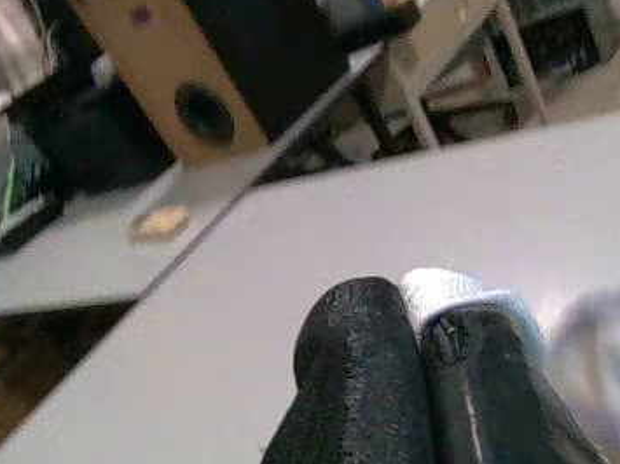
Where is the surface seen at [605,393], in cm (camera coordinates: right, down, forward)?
(16.5, 9.1, 38.5)

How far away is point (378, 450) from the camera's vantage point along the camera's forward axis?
0.062 metres

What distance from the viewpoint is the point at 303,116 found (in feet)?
3.560

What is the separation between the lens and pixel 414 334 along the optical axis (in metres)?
0.083

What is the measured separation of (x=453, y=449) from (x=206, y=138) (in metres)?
1.070

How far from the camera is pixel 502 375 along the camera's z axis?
6.9 centimetres

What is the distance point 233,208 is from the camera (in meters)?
0.934

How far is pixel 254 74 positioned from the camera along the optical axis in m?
1.031

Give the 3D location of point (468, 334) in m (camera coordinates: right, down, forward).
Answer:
(0.017, 0.011, 0.077)

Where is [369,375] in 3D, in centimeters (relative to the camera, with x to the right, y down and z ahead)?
(0.6, 1.5, 7.1)

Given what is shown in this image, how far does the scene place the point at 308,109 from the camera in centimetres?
109.8

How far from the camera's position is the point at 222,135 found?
3.557ft

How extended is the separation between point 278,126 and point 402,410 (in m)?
1.005

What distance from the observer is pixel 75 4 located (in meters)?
1.076

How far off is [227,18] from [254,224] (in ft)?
1.061
